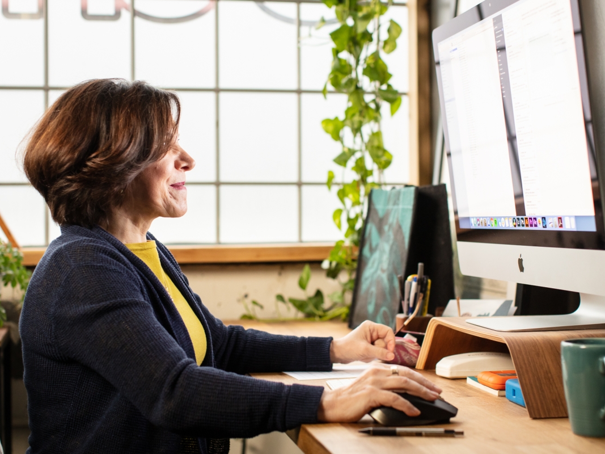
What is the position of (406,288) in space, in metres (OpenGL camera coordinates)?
(0.28, -0.17, -1.63)

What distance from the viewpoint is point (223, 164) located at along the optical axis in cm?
250

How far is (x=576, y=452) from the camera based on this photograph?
0.80 metres

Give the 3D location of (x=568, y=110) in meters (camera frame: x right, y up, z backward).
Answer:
(0.45, 0.20, -1.02)

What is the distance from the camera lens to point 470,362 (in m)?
1.25

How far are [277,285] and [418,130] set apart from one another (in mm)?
859

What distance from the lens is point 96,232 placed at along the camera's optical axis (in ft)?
3.73

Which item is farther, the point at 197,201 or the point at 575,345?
the point at 197,201

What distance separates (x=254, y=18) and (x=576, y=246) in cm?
185

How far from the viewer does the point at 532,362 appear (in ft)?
3.28

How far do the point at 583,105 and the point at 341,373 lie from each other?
0.71m

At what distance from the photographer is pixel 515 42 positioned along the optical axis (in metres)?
1.14

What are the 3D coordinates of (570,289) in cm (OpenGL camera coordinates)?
(47, -11, -106)

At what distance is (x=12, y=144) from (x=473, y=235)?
1878 mm

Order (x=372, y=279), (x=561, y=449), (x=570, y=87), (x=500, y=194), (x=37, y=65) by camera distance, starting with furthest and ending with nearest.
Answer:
1. (x=37, y=65)
2. (x=372, y=279)
3. (x=500, y=194)
4. (x=570, y=87)
5. (x=561, y=449)

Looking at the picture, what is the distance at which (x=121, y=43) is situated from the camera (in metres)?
2.43

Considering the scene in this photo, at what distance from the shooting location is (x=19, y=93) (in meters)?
2.39

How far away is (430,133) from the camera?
2.50m

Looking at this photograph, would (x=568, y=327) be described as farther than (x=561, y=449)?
Yes

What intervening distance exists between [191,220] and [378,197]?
814 millimetres

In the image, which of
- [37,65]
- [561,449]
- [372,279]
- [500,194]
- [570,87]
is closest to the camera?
[561,449]

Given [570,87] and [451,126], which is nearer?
[570,87]

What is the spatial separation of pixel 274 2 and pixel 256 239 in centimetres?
100
